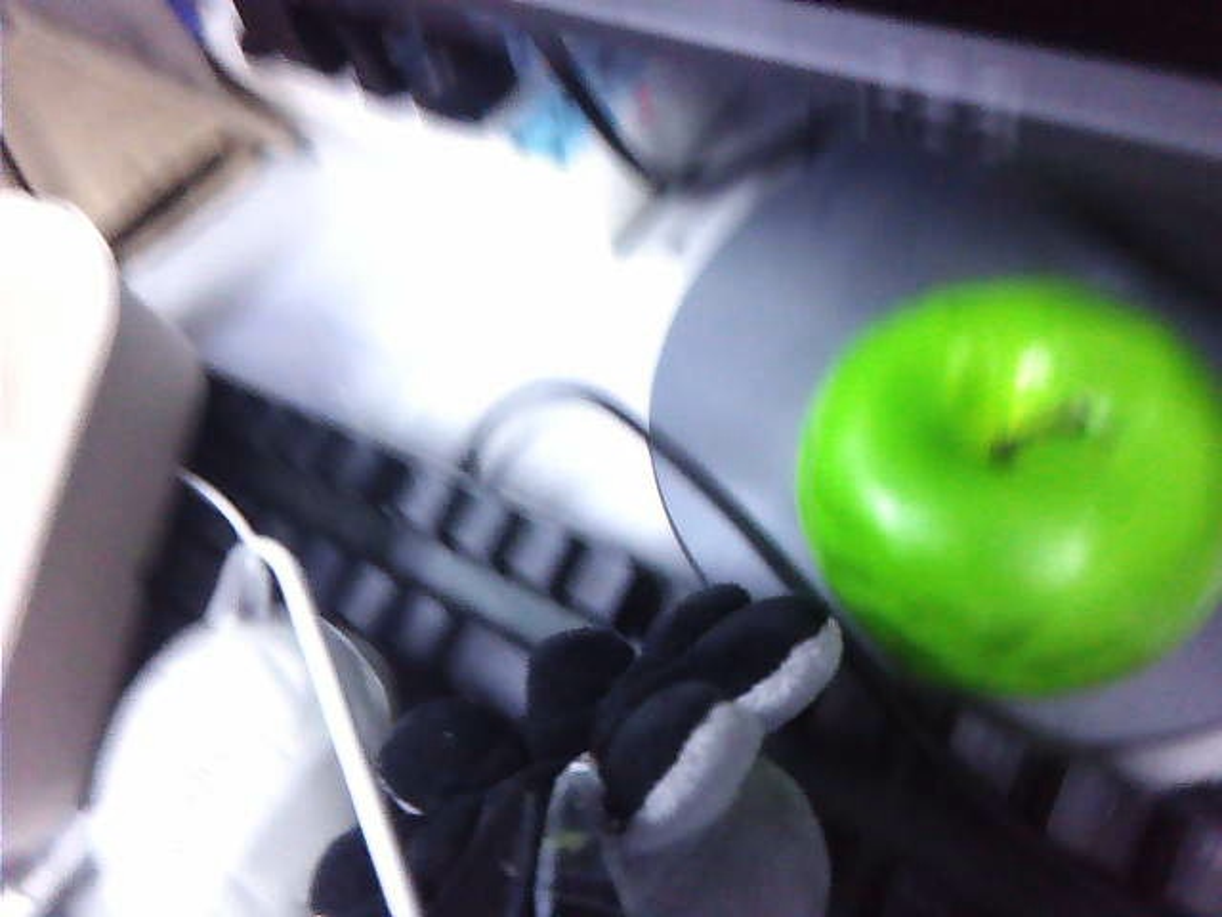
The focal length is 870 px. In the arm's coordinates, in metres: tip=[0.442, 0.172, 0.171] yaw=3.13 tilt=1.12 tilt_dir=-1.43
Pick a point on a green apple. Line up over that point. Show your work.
Green apple: at (1012, 453)
Spot straight below the gripper: (757, 901)
Offset right in the picture ≈ 0.063 m
Offset up in the picture ≈ 0.061 m
Picture right, in the arm's axes = (cos(yaw), sin(yaw)) = (cos(3.13), sin(3.13)) = (-1.000, 0.012)
Picture up, in the arm's axes = (-sin(yaw), cos(yaw)) = (-0.012, -1.000)
Move = offset right × picture right + offset up × picture up = 0.063 × (-1.000, 0.012) + 0.061 × (-0.012, -1.000) = (-0.064, -0.060) m
New position = tip + move = (0.442, 0.172) + (-0.064, -0.060) = (0.378, 0.112) m
Length of the move = √((-0.064)² + (-0.060)²) = 0.088 m
Lined up before moving (within 0.02 m)? 0.088 ≥ 0.02, so no
